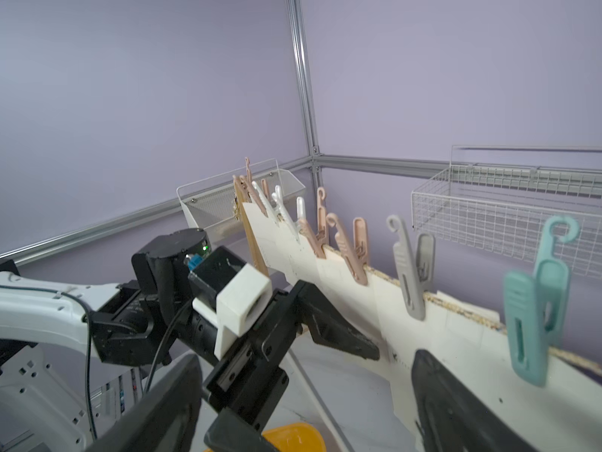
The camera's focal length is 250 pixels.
Input: Horizontal and vertical move so the jaws point at the teal clothespin?
[a] right by 10.3 cm and up by 1.0 cm [b] left by 10.3 cm and up by 1.0 cm
Output: a
Input: At what distance from the camera does the teal clothespin appear?
[a] 39.9 cm [b] 21.3 cm [c] 6.0 cm [d] 11.3 cm
Output: d
